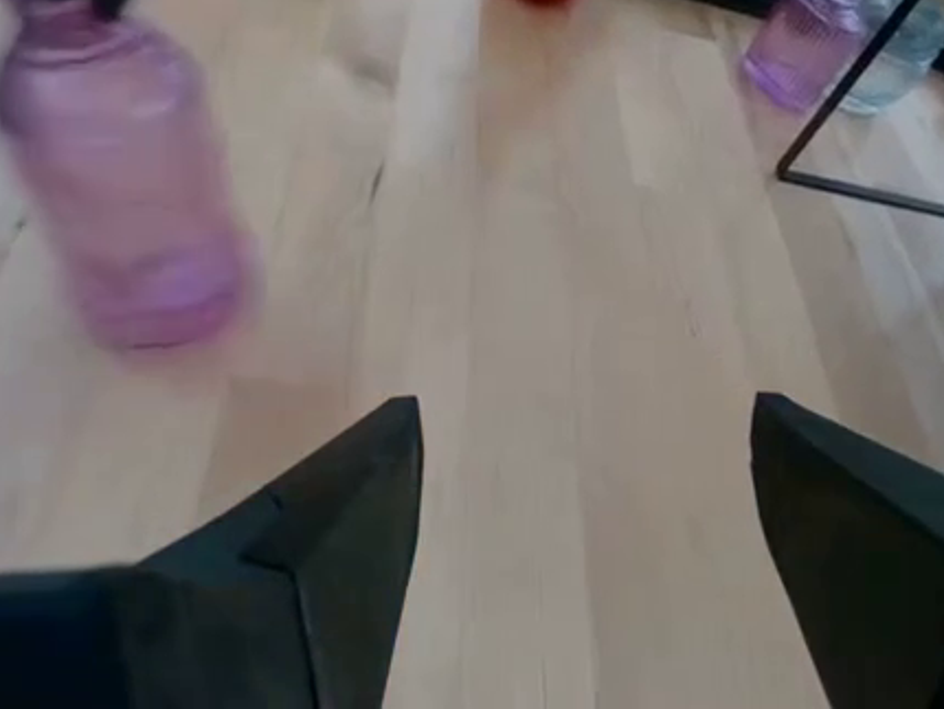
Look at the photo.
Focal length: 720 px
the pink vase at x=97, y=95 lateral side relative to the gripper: Left.
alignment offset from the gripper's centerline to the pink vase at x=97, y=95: 4.9 inches left, then 1.7 inches up.
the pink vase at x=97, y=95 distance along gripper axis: 4.3 inches.
